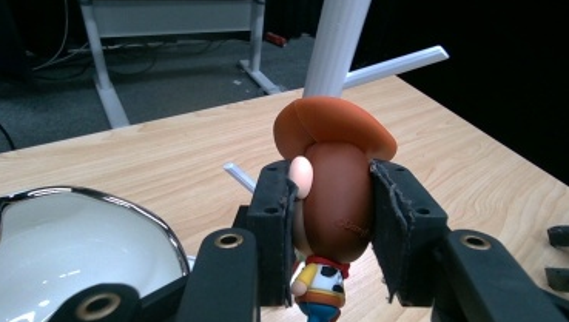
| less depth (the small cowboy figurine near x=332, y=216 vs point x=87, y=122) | small cowboy figurine near x=332, y=216 |
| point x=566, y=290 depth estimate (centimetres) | 31 |
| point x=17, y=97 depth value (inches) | 60 |
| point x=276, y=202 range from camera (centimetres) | 8 |
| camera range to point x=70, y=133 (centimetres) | 140 |
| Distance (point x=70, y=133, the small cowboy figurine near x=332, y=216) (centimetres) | 158 |
